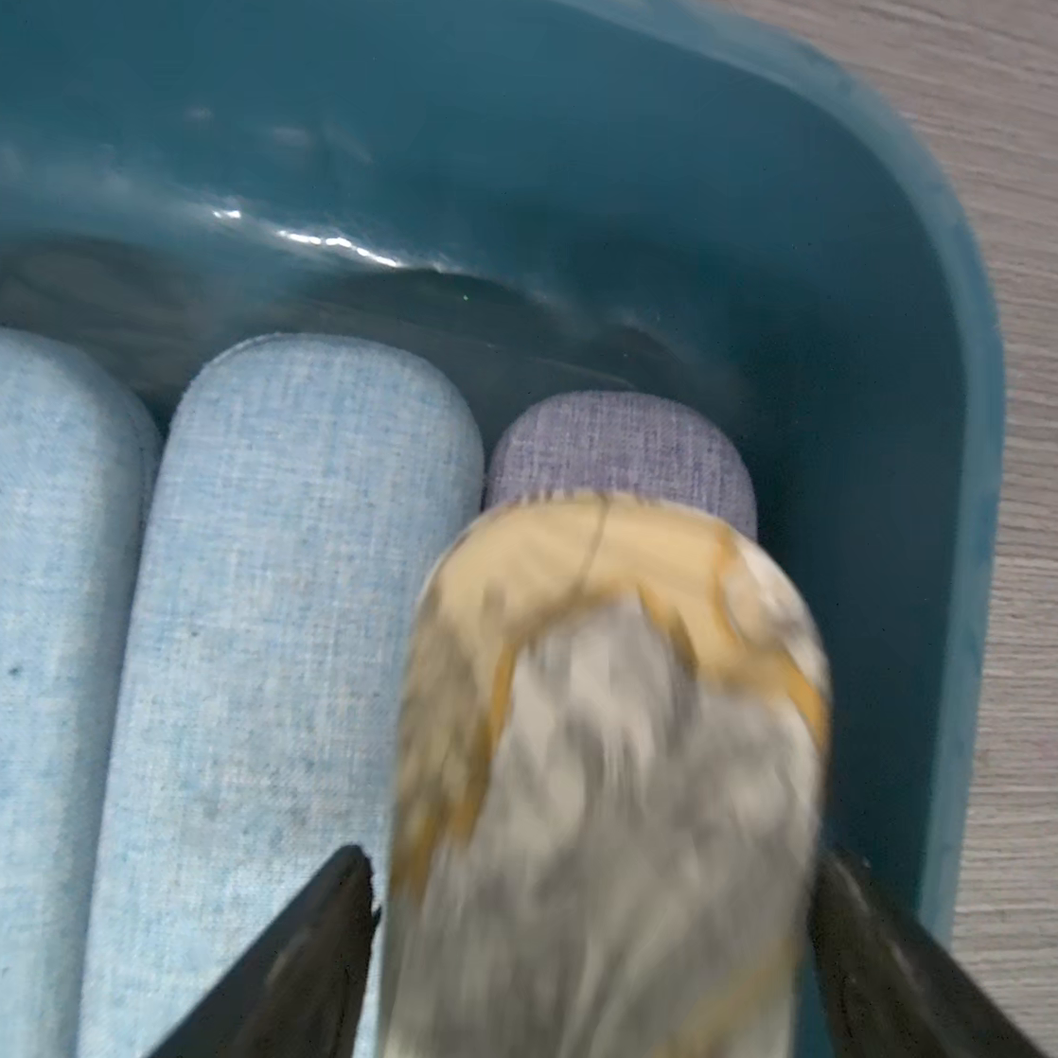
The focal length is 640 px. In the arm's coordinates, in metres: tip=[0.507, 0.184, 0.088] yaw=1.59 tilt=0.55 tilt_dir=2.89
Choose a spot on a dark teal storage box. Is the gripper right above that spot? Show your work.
Dark teal storage box: at (477, 154)
Spot straight below the gripper: (565, 740)
Error right in the image ≈ -0.022 m
Error up in the image ≈ 0.110 m
Image right, in the arm's axes = (cos(yaw), sin(yaw)) = (cos(1.59), sin(1.59)) = (-0.019, 1.000)
Image up, in the arm's axes = (-sin(yaw), cos(yaw)) = (-1.000, -0.019)
Move = error right × image right + error up × image up = -0.022 × (-0.019, 1.000) + 0.110 × (-1.000, -0.019) = (-0.110, -0.024) m
New position = tip + move = (0.507, 0.184) + (-0.110, -0.024) = (0.397, 0.160) m
Length of the move = √((-0.110)² + (-0.024)²) = 0.113 m
Lined up (within 0.02 m)? 0.113 ≥ 0.02, so no
